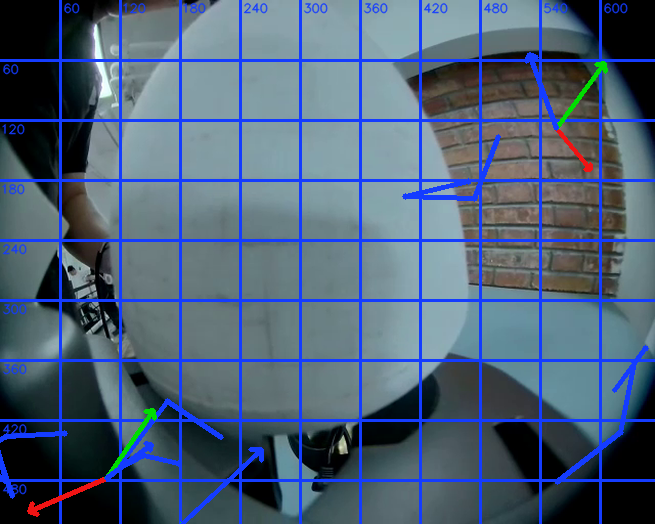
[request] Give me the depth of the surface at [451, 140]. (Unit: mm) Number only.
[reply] 309
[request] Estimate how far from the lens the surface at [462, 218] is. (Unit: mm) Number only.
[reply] 359
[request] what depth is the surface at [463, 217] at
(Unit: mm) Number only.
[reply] 356
